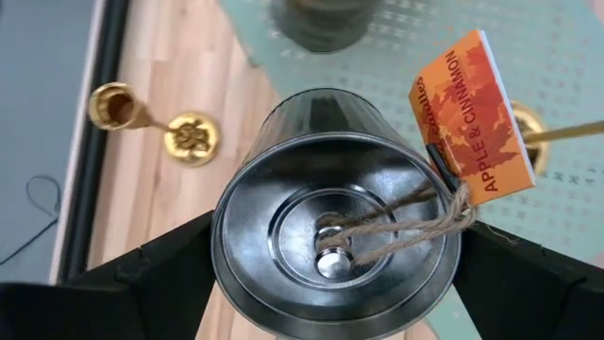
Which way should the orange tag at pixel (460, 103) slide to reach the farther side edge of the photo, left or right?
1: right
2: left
2
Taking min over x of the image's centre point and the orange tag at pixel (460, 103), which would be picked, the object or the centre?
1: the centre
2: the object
1
